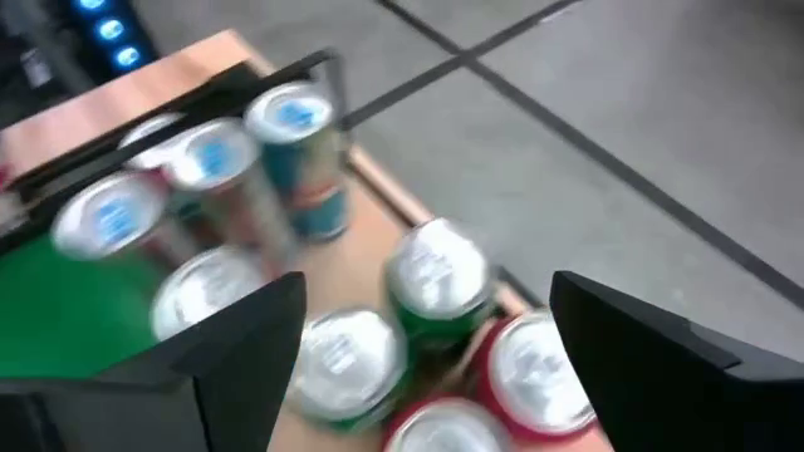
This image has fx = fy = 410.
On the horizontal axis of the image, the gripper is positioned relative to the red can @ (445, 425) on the left.
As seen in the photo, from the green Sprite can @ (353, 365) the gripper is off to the right.
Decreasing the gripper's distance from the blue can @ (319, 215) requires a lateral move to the left.
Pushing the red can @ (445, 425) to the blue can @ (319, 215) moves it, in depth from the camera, farther
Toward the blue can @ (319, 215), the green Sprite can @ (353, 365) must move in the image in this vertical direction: up.
